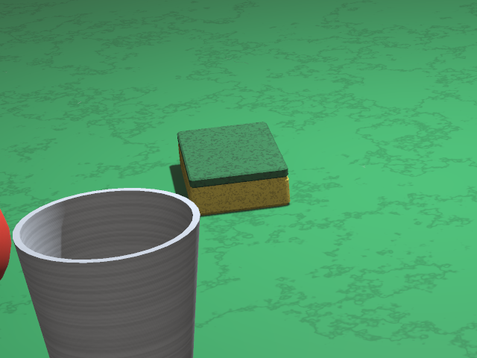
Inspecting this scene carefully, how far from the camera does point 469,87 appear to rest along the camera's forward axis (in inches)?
38.40

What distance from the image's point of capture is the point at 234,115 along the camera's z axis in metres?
0.96

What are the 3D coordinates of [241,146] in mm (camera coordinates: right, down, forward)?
(2, -20, 822)

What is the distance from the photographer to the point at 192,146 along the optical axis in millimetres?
829

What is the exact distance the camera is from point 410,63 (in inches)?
41.13

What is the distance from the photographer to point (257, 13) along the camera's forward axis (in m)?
1.24

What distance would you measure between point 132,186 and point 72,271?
0.32m

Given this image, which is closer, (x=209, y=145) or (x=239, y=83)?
(x=209, y=145)

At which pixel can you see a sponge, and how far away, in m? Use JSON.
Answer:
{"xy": [233, 168], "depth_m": 0.787}

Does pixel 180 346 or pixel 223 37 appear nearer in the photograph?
pixel 180 346

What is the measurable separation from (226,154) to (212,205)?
0.04 m

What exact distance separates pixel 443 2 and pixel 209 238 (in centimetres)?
54.7

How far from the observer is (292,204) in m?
0.79

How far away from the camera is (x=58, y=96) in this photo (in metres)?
1.04

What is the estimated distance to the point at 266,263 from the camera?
2.346 feet

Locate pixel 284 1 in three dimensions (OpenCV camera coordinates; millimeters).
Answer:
(44, -172, 1274)

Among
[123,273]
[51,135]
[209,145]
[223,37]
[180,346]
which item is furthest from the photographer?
[223,37]
